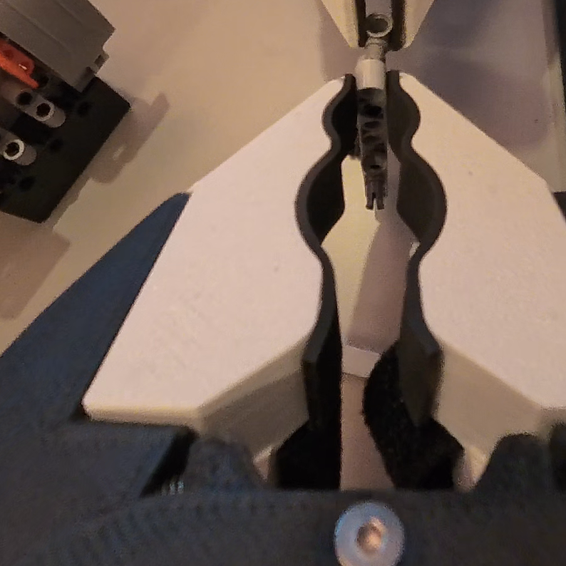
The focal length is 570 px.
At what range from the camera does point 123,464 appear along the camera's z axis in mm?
68

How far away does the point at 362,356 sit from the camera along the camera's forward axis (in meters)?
0.198

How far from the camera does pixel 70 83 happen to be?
0.660 ft

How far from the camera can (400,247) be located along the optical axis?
0.205 metres

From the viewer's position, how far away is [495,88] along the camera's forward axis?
0.201 meters

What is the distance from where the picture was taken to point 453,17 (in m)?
0.208

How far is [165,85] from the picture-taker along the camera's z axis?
23.3cm
